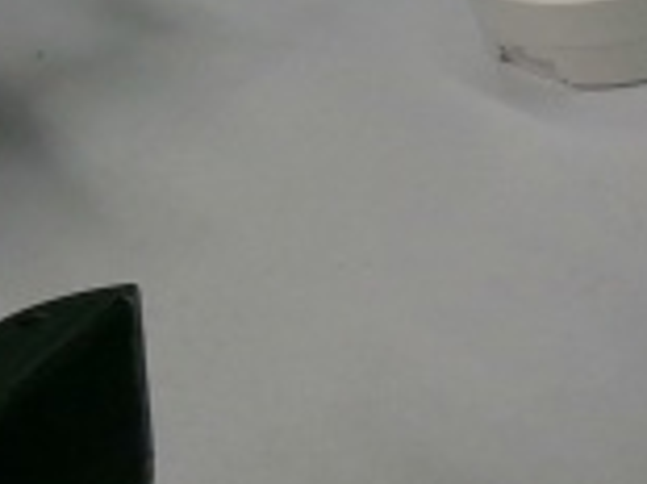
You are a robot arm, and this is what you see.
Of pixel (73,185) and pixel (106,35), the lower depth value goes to pixel (73,185).
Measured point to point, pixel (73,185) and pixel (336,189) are 10.9 cm apart.
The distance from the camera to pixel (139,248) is 29.3 cm.
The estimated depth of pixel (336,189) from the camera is 27.1 cm.
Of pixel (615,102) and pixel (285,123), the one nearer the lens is pixel (615,102).
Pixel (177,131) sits 33.2 cm from the camera.
